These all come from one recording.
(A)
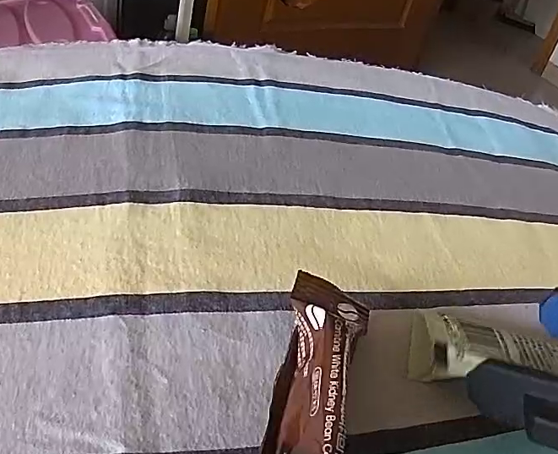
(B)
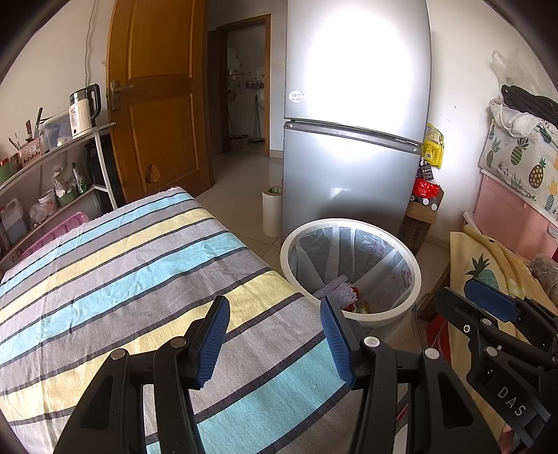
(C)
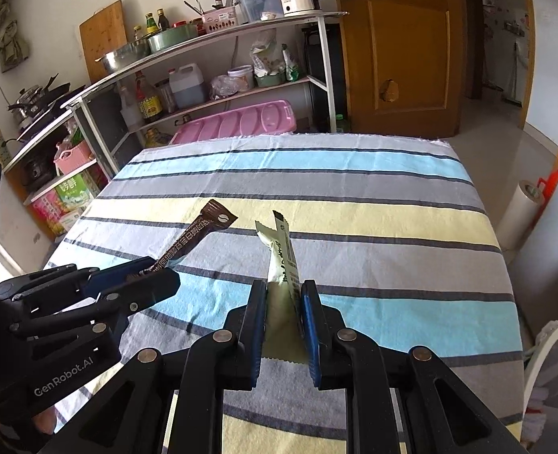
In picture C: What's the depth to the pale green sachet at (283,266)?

4.8 inches.

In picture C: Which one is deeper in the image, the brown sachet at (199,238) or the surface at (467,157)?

The surface at (467,157).

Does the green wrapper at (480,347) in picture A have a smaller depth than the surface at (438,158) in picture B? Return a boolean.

True

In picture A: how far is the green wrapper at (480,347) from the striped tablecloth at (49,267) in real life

5.5 inches.

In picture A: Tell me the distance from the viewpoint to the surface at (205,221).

7.3 inches.

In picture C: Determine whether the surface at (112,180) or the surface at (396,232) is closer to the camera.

The surface at (396,232).

